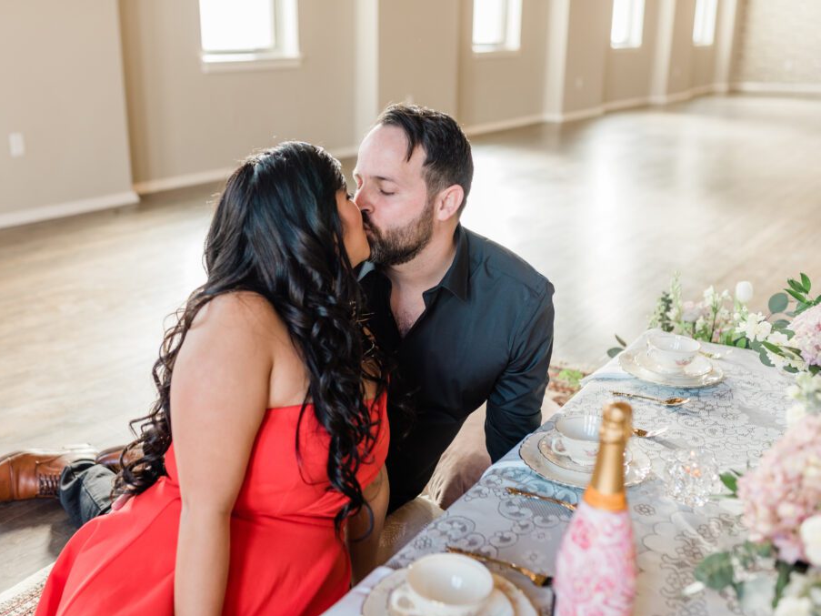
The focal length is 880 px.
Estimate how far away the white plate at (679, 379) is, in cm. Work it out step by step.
Opposite edges: (618, 364), (724, 373)
Physical size parallel to the image plane ≈ 19.7 cm
Apparent size = √((724 − 618)² + (373 − 364)²) = 106 px
Distance = focal length × physical size / apparent size = 880 × 19.7 / 106 = 163.5 cm
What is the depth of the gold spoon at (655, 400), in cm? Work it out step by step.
Opposite edges: (612, 395), (688, 402)
Physical size parallel to the image plane ≈ 13.6 cm
Apparent size = √((688 − 612)² + (402 − 395)²) = 76 px
Distance = focal length × physical size / apparent size = 880 × 13.6 / 76 = 157.5 cm
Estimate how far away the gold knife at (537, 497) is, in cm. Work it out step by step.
Opposite edges: (505, 488), (576, 508)
Physical size parallel to the image plane ≈ 10.5 cm
Apparent size = √((576 − 505)² + (508 − 488)²) = 74 px
Distance = focal length × physical size / apparent size = 880 × 10.5 / 74 = 124.9 cm
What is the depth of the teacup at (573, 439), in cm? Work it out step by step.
Opposite edges: (581, 412), (581, 465)
Physical size parallel to the image plane ≈ 8.2 cm
Apparent size = 465 − 412 = 53 px
Distance = focal length × physical size / apparent size = 880 × 8.2 / 53 = 136.2 cm
